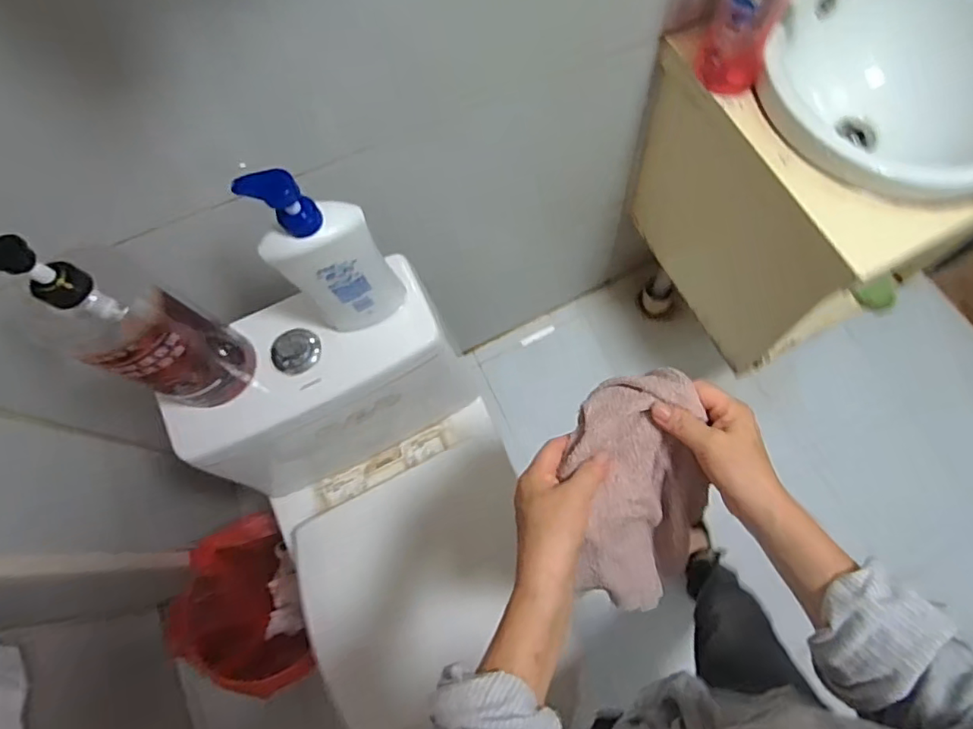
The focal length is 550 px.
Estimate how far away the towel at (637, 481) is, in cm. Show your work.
Endpoints: (631, 376), (635, 610)
Actual size ~ 20.8 cm
Apparent size = sqrt((635 - 631)**2 + (610 - 376)**2) = 234 px
Distance from the camera = focal length * actual size / apparent size = 550 * 20.8 / 234 = 48.9 cm
